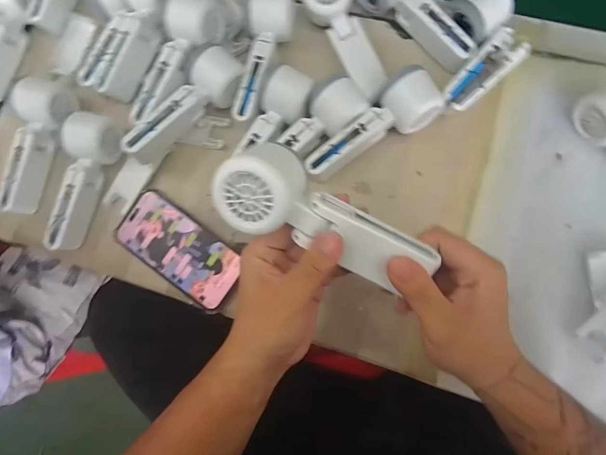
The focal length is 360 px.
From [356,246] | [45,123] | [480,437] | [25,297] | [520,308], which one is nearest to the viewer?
[356,246]

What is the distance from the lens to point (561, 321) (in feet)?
1.25

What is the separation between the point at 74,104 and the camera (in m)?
0.47

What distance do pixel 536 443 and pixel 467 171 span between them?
10.68 inches

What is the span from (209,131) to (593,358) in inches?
19.42

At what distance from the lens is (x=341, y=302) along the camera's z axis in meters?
0.42

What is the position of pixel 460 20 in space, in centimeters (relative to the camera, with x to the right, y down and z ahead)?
(17.5, -23.0, 40.1)

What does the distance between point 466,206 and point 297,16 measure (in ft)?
1.02

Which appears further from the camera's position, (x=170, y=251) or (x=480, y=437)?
(x=170, y=251)

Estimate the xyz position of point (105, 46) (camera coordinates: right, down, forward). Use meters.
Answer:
(-0.242, -0.222, 0.443)

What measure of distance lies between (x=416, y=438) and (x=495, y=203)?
27.7 centimetres

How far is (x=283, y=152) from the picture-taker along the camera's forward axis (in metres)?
0.26

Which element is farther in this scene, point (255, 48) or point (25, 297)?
point (25, 297)

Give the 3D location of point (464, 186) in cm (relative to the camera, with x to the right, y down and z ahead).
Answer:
(18.7, -4.7, 41.8)

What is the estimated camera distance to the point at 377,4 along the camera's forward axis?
0.43m

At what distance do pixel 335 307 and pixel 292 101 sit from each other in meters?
0.24

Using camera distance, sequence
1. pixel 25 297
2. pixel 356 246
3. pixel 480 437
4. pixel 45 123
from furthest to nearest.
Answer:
pixel 25 297
pixel 45 123
pixel 480 437
pixel 356 246

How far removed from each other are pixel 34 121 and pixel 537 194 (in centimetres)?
60.2

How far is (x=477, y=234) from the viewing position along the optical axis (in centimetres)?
41.3

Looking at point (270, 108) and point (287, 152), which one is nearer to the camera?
point (287, 152)

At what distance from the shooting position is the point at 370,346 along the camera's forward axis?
415 millimetres

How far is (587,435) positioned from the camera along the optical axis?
25.6cm

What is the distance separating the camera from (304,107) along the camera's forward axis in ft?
1.35
